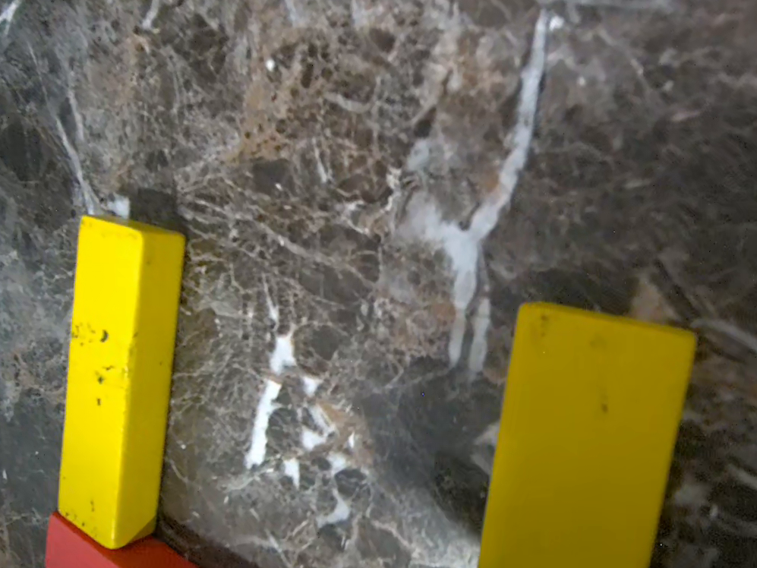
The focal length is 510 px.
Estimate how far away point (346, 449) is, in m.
0.13
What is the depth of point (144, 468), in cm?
15.5
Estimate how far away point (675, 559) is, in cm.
9.7
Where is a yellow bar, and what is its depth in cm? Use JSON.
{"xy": [600, 373], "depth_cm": 8.7}
